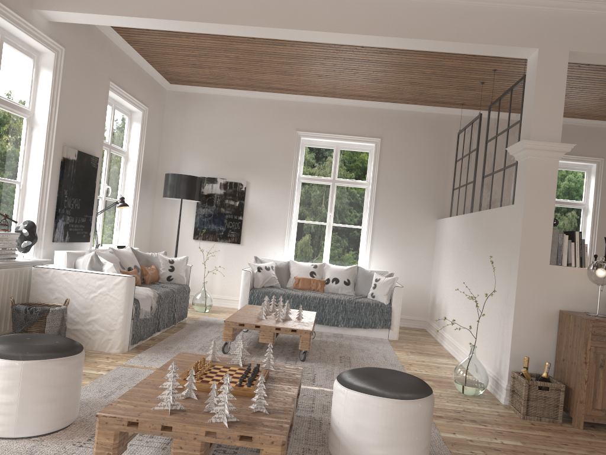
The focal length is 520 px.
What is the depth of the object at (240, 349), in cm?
315.6
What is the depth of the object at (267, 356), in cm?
312.0
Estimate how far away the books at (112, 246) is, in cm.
642.0
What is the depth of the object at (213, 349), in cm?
317.4
